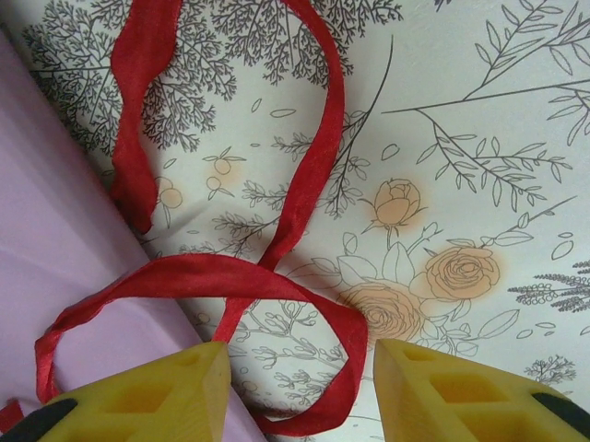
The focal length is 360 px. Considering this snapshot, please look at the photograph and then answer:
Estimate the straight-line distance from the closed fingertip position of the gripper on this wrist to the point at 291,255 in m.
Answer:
0.065

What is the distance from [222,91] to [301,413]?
183 millimetres

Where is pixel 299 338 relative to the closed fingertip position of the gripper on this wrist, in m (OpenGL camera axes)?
(0.000, -0.023, -0.086)

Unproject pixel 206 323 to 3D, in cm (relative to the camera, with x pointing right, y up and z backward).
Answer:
(-4.9, -5.5, -19.1)

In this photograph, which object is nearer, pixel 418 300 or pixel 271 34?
pixel 271 34

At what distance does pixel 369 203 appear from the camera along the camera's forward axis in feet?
0.439

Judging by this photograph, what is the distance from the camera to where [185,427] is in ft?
0.200

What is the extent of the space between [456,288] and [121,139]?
14.5 centimetres

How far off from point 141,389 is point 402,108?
10.4 centimetres

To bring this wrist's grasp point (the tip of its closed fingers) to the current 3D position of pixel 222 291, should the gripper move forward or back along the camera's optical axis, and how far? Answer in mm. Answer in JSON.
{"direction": "forward", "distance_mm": 46}

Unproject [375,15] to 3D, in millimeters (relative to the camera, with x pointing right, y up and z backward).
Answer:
(23, 60, -103)

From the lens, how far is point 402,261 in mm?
143

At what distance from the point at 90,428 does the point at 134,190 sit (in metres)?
0.111

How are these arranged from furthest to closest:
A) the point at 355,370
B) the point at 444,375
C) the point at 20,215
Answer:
the point at 355,370 → the point at 20,215 → the point at 444,375

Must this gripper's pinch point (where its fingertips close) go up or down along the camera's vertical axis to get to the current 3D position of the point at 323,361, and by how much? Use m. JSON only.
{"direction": "down", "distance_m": 0.037}

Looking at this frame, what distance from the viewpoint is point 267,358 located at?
19.3 centimetres

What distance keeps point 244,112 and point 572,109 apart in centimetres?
10.2

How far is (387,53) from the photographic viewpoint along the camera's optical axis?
108 millimetres

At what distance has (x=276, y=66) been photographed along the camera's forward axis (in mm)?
117

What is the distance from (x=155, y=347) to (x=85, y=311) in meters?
0.036

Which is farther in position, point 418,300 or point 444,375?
point 418,300

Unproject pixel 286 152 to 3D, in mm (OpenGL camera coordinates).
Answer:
(-4, 25, -131)

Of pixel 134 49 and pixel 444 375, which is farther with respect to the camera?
pixel 134 49

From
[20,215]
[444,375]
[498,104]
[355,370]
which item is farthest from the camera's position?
[355,370]

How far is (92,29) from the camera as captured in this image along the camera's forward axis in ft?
0.410

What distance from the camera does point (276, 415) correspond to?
0.721 ft

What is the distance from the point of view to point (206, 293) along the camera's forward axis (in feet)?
0.456
